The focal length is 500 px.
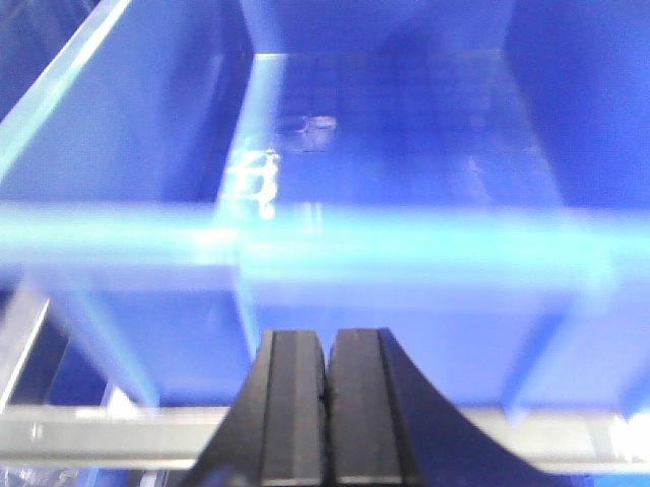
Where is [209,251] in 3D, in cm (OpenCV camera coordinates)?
(-4.2, 0.9, 18.8)

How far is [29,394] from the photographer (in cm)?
31.6

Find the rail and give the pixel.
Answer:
(101, 430)

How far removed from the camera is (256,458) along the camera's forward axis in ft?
0.243

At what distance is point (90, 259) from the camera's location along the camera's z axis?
0.189 metres

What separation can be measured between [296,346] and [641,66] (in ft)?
1.078

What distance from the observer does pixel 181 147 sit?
0.402 metres

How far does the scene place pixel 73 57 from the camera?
0.271m

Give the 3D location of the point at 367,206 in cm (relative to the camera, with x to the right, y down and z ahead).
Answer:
(3.8, -1.7, 42.9)

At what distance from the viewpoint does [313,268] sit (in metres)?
0.185

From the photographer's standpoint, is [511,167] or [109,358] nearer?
[109,358]

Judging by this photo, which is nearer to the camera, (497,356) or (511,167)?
(497,356)

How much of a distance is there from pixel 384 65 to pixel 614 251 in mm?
455

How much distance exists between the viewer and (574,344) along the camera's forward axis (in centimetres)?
22.9

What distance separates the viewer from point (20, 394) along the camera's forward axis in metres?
0.303

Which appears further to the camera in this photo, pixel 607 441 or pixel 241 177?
pixel 241 177

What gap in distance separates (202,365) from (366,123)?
0.320 m

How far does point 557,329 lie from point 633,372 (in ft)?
0.239

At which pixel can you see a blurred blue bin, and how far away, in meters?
(386, 152), 0.482 meters
